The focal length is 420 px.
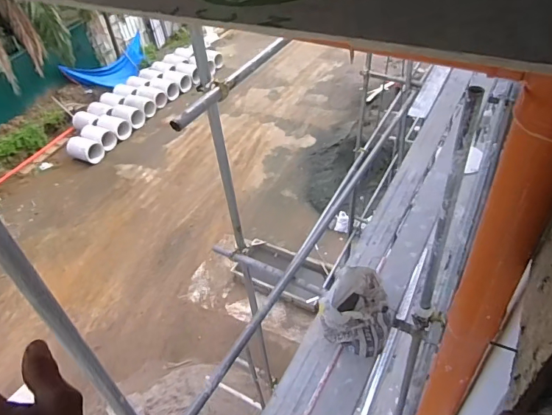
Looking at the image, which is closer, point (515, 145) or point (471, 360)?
point (515, 145)

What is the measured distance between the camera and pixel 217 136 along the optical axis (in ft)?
6.05

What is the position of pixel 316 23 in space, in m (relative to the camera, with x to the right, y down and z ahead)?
(0.034, -0.149, 0.340)

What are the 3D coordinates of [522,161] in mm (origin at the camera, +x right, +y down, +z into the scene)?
(411, -77, 666)

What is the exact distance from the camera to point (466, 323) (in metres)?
0.92

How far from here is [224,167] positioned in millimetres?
1979

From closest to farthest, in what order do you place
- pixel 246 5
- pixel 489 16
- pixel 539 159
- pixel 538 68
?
pixel 538 68 → pixel 489 16 → pixel 246 5 → pixel 539 159

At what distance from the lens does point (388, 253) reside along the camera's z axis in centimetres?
205.9

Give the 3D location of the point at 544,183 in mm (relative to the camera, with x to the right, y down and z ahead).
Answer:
(448, -39, 662)

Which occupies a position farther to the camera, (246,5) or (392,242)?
(392,242)

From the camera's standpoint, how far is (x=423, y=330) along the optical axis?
1.88 metres

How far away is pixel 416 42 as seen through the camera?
294 mm

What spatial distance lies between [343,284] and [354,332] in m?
0.26

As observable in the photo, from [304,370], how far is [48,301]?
3.386ft

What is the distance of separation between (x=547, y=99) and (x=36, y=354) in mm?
668

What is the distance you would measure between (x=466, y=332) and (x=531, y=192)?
1.332 ft

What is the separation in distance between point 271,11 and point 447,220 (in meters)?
1.32

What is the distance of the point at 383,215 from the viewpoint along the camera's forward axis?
2.38m

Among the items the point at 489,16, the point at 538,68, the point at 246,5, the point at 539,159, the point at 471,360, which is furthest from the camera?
the point at 471,360

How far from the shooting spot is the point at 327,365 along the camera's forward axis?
5.583 ft

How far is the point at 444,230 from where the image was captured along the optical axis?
1536 mm

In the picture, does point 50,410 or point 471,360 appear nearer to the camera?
point 50,410

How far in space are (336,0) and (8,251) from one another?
86.2 cm
